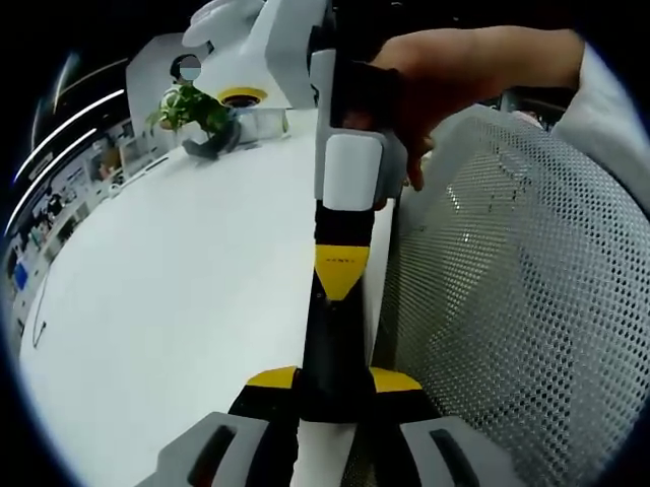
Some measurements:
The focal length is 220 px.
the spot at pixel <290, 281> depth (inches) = 7.1
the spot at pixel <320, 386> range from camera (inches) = 3.8
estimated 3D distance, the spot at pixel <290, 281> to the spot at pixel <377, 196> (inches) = 4.8
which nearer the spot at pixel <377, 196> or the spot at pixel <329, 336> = spot at pixel <377, 196>
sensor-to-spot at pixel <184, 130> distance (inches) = 17.4
